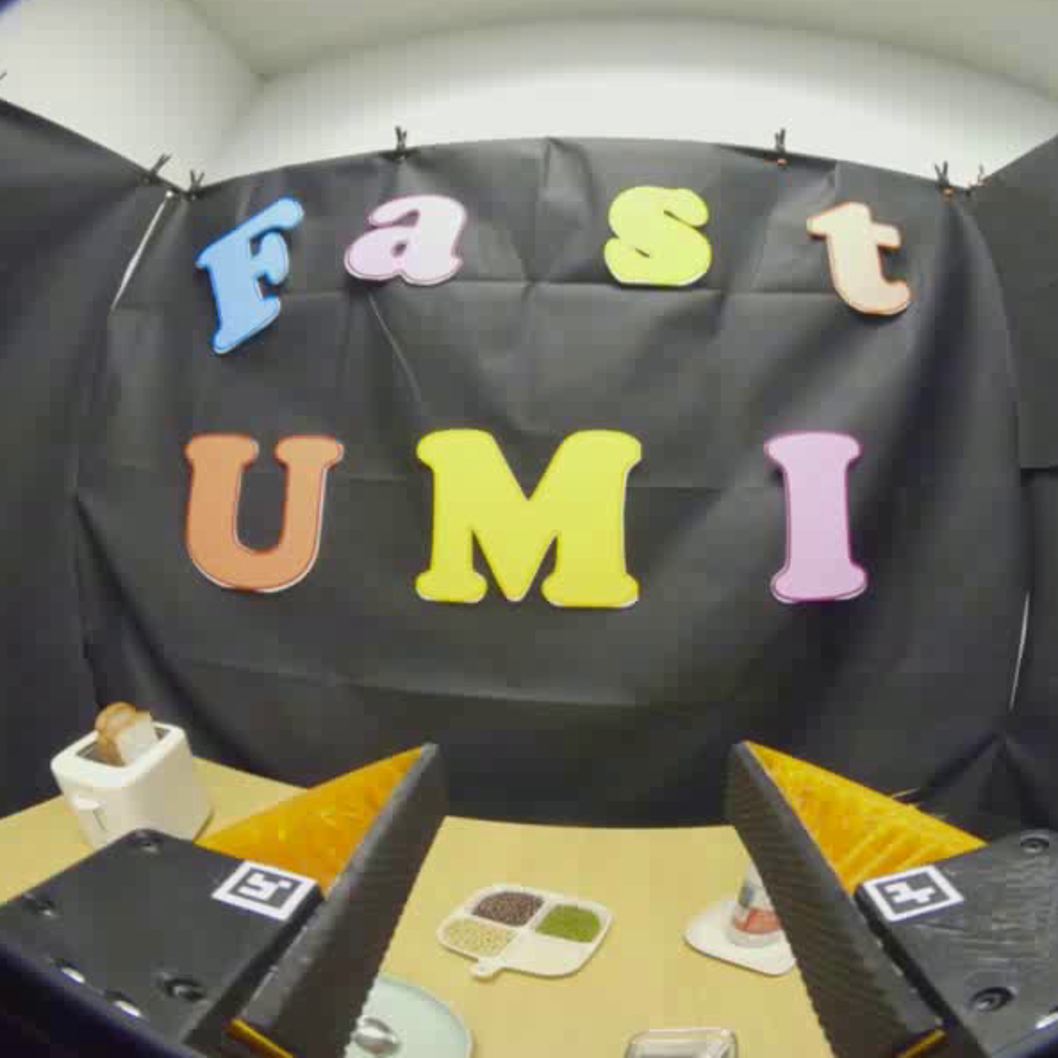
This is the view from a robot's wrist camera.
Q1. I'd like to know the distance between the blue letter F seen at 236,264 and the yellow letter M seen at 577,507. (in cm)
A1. 86.0

